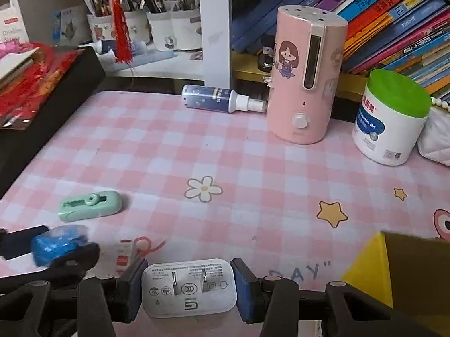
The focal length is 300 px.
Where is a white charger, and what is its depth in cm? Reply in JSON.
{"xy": [188, 289], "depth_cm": 11.6}
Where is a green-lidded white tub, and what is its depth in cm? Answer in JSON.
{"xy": [392, 116], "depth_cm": 28.1}
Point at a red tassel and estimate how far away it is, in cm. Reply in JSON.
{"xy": [120, 28], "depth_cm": 39.2}
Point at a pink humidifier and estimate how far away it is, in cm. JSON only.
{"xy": [306, 76], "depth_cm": 29.4}
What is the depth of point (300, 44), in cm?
27.3
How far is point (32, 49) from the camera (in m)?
0.462
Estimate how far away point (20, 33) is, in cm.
53.3
